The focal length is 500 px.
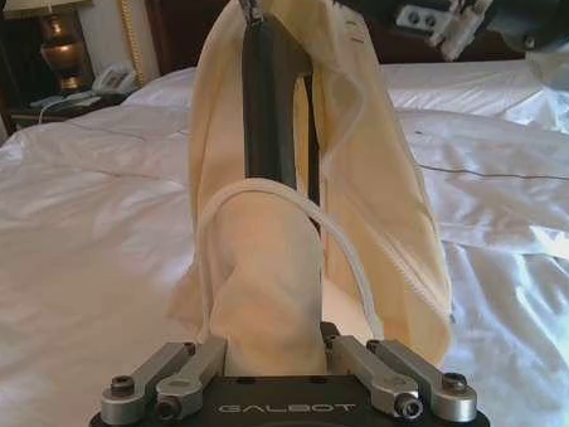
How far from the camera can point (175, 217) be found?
3.338ft

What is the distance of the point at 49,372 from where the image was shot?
2.129 ft

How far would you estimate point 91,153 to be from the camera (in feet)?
4.66

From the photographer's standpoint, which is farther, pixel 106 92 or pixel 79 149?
pixel 106 92

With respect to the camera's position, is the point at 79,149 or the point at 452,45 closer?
the point at 452,45

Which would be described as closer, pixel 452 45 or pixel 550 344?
pixel 452 45

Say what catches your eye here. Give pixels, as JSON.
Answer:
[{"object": "bunched clothes", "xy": [338, 151]}]

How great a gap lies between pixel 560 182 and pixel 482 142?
0.22 m

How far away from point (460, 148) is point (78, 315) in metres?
0.81

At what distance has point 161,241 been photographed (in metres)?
0.94

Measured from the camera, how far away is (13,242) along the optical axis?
40.19 inches

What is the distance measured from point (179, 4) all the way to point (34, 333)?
1.88 metres

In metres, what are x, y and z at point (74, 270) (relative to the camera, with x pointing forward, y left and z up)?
(0.879, 0.384, -0.104)

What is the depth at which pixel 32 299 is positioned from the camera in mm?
807

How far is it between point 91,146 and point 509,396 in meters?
1.27

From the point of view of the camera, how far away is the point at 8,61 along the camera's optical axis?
335.8 centimetres

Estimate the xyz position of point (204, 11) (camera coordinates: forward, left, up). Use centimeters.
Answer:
(218.2, 35.5, 89.4)

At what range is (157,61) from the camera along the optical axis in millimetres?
2425
